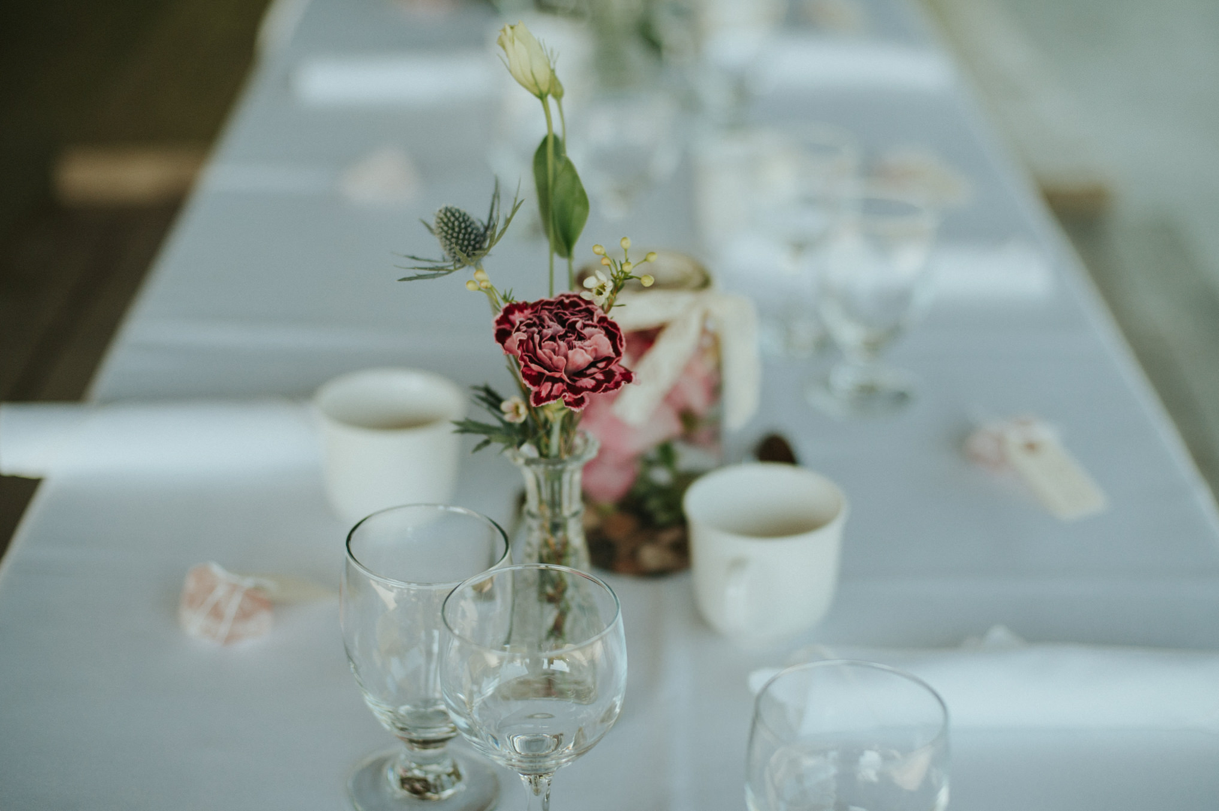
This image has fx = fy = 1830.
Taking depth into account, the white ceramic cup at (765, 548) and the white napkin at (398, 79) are 34.8 inches apart.
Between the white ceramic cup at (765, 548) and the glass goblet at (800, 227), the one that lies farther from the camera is the glass goblet.
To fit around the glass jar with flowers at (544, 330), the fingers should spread 4.2 inches.
